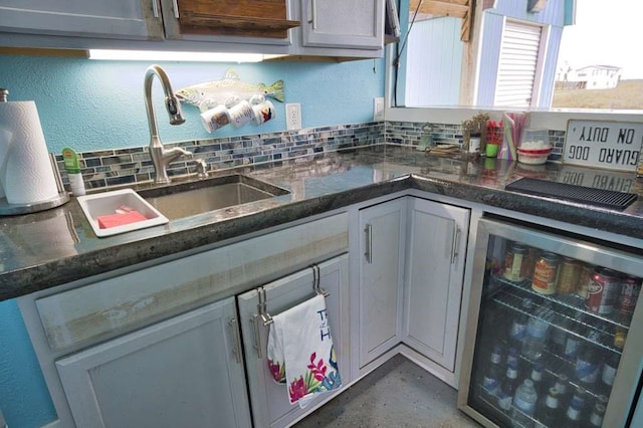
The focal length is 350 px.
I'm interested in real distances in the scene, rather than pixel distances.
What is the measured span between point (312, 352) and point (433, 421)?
64 centimetres

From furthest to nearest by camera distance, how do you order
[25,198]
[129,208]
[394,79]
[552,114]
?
[394,79] → [552,114] → [129,208] → [25,198]

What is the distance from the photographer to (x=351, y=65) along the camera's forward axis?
6.13ft

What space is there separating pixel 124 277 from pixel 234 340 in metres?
0.37

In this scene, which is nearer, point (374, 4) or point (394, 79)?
point (374, 4)

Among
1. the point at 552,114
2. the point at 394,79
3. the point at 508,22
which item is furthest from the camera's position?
the point at 508,22

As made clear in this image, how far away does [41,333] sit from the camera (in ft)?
2.42

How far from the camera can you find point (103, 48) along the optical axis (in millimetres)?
1001

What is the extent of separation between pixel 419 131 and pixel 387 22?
569 millimetres

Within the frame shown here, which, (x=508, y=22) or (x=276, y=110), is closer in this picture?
(x=276, y=110)

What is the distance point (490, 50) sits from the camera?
4.06 meters

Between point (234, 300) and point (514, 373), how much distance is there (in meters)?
1.04

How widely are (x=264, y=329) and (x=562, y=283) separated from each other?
0.93m

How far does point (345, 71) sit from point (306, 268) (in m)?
1.18

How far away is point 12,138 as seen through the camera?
96 cm

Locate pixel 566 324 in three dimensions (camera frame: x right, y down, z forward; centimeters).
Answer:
(78, 35, 113)

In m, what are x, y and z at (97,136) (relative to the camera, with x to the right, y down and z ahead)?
(-0.79, -0.28, 1.25)

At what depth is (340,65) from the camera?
1.82 meters

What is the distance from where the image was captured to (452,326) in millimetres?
1385

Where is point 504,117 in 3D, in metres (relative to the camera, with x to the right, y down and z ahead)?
(0.82, -0.43, 1.58)

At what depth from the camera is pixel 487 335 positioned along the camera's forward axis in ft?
4.27

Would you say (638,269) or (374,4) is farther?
(374,4)

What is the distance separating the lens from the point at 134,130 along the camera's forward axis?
1315mm
